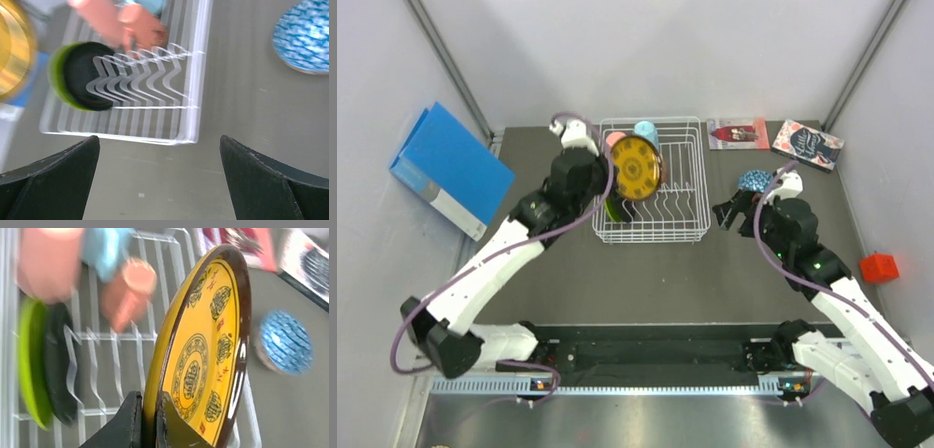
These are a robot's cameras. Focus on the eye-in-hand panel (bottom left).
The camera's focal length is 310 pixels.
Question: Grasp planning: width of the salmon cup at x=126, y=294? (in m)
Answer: 0.06 metres

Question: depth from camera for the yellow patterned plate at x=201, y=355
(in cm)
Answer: 19 centimetres

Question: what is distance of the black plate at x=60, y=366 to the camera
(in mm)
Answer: 329 millimetres

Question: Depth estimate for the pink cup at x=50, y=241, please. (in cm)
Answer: 33 centimetres

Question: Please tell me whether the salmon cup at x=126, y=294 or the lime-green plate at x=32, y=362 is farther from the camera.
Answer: the salmon cup

